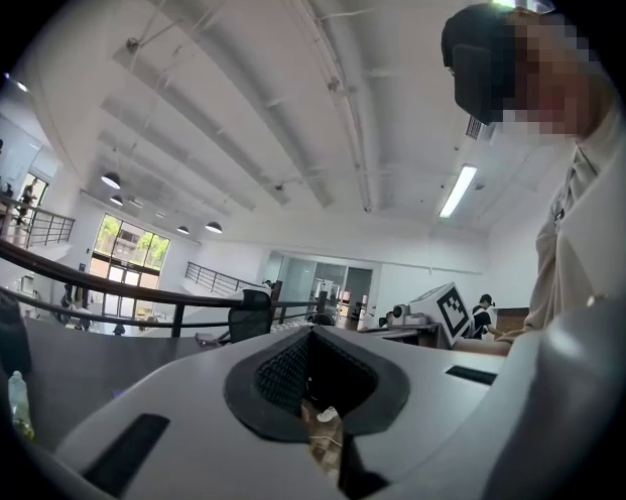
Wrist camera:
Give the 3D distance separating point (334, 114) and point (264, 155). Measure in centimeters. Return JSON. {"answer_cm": 171.8}
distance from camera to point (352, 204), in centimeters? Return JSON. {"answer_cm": 363.9}
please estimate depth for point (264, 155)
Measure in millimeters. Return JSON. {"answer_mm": 2817}
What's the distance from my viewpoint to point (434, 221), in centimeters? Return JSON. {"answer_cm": 281.6}
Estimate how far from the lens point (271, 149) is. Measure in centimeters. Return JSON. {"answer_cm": 262.1}
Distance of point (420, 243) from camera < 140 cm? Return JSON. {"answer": false}
